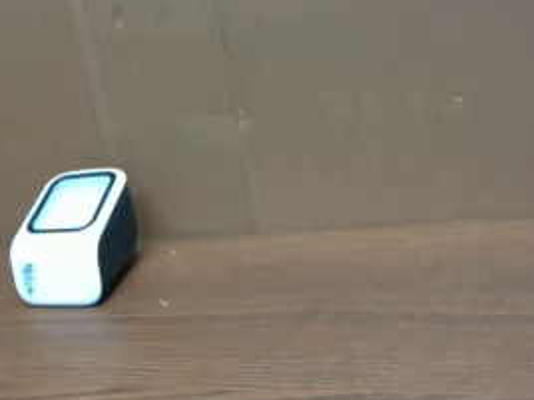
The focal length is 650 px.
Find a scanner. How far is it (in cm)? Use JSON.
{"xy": [74, 235], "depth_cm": 56.9}
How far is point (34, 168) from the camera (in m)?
0.718
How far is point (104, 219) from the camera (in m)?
0.576
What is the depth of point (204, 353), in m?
0.475
